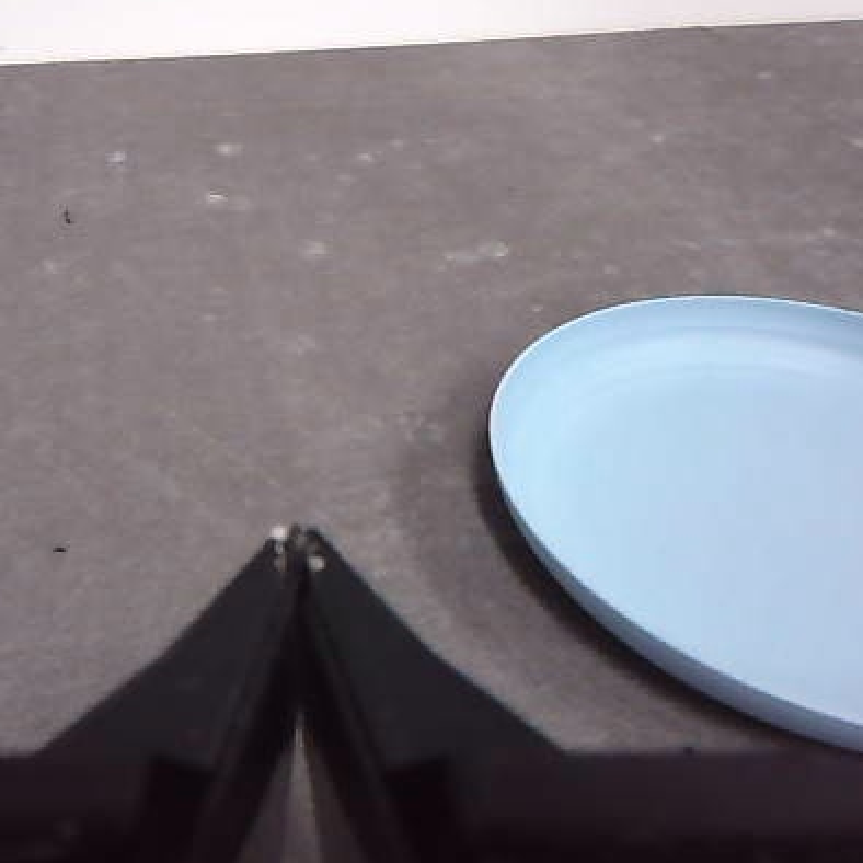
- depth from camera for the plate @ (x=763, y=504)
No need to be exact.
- approximately 31 centimetres
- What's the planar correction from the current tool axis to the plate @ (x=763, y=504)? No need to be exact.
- 14 centimetres right, 8 centimetres down
